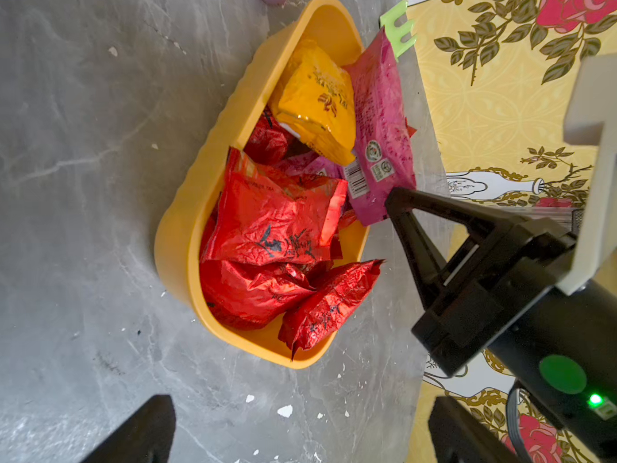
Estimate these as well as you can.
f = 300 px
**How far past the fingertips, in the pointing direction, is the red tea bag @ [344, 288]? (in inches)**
Approx. 4.6 inches.

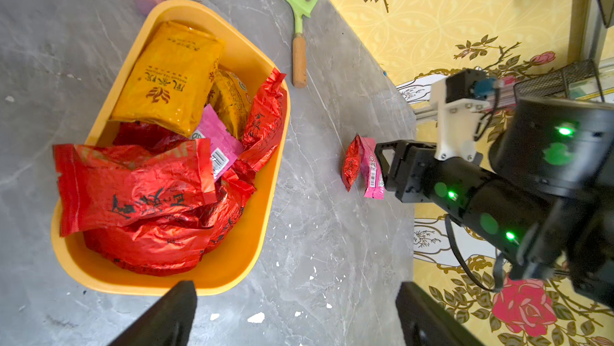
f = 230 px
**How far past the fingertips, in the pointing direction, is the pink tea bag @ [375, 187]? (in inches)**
Approx. 13.9 inches.

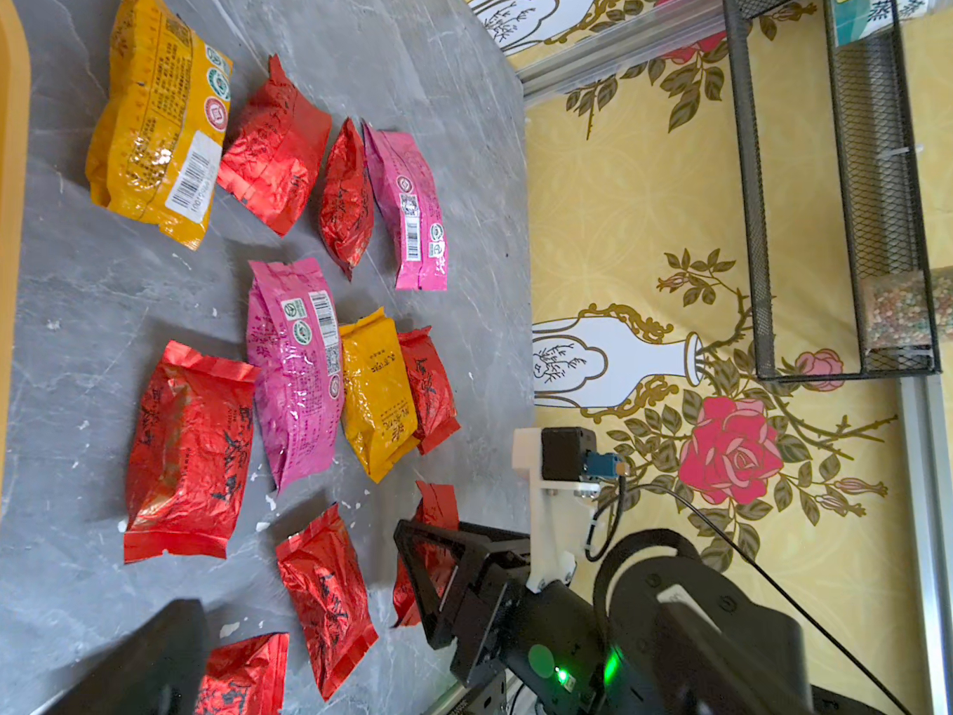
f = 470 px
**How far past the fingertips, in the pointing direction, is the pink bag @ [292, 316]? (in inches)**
Approx. 7.8 inches.

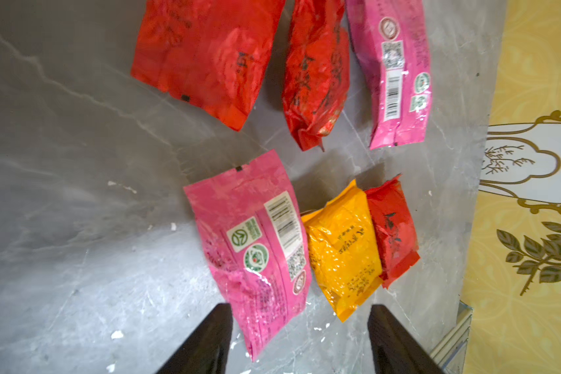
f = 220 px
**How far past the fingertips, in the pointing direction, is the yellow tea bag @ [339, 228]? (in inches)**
Approx. 2.7 inches.

